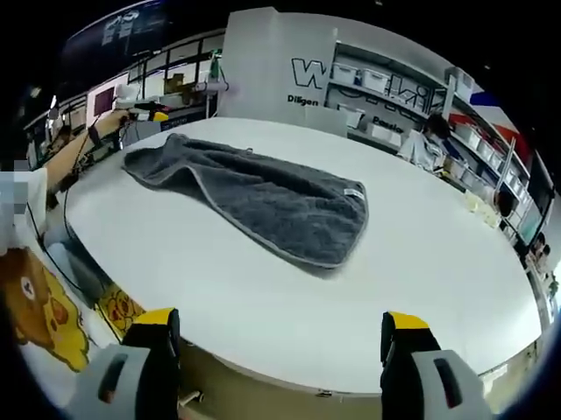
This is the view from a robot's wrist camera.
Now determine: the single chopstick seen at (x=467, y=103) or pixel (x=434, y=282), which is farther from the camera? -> Not in the image
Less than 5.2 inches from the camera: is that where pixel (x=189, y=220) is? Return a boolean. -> False
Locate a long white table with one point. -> (x=421, y=262)
